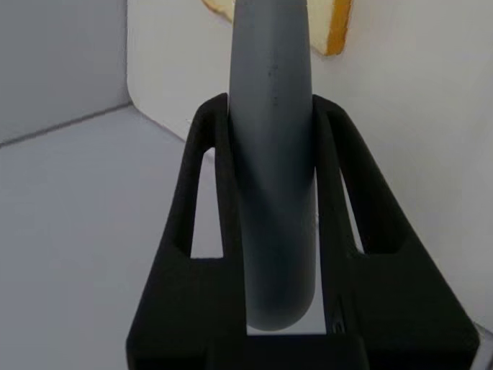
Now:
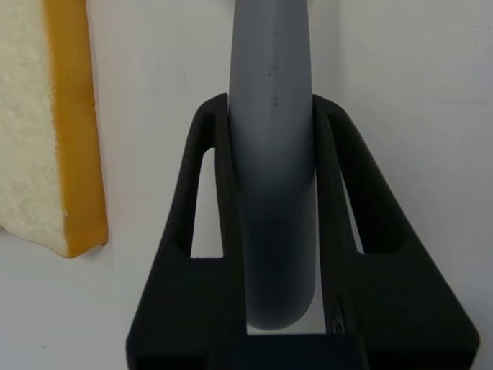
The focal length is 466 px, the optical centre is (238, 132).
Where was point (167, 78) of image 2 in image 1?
out of view
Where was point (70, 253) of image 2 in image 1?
[327, 52]
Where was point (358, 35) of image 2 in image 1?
out of view
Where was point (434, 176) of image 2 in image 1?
out of view
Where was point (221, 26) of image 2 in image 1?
out of view
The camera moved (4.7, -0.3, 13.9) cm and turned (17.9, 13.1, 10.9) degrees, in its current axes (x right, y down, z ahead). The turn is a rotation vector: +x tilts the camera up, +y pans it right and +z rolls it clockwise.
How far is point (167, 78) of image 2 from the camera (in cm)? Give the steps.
Same point in image 1: out of view, so can't triangulate
Depth by eye ≈ 16.2 cm
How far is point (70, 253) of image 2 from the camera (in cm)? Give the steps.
Same point in image 1: (327, 52)
Lens distortion: small
With the camera's turn undone = (327, 52) rotated by (-17.9, -13.1, -10.9) degrees = (216, 194)
Shift in x = 216 - 70 = 146 px
Pixels from centre = 216 - 238 = -22 px
Depth = (focal length · move right - pixels from centre · move ahead) / shift = (466 · 4.7 - (-22) · 13.9) / 146 = (2190.2 - (-305.8)) / 146 = 2496 / 146 = 17.1 cm
